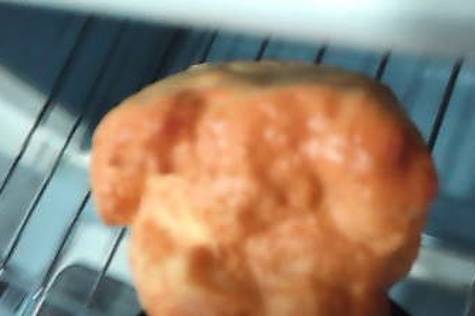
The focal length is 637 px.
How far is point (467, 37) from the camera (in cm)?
7.5
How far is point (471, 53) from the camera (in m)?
0.08
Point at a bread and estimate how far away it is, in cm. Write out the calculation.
Location: (265, 213)
Edge pixels: (91, 171), (412, 263)
Apparent size = sqrt((412 - 91)^2 + (263 - 171)^2) = 334 px
Real size ≈ 4.5 cm
Distance = focal length * real size / apparent size = 637 * 4.5 / 334 = 8.6 cm
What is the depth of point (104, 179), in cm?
8.5
